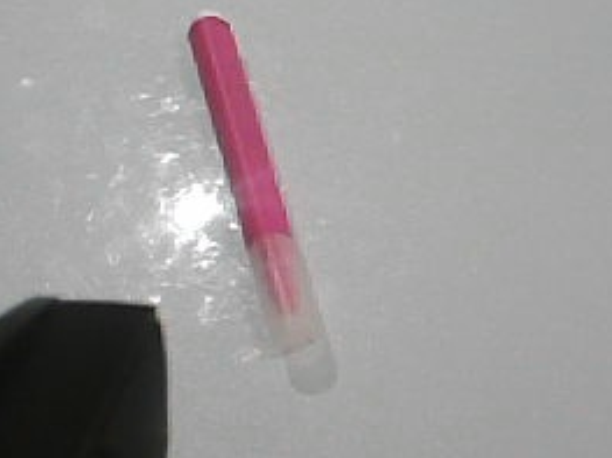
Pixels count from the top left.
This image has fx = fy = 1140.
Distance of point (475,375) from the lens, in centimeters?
35.6 cm
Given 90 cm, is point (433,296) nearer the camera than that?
Yes
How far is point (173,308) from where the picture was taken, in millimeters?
382 mm
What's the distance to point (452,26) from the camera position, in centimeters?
41.6 cm
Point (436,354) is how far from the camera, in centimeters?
36.1 cm
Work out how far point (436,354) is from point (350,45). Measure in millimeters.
124 mm
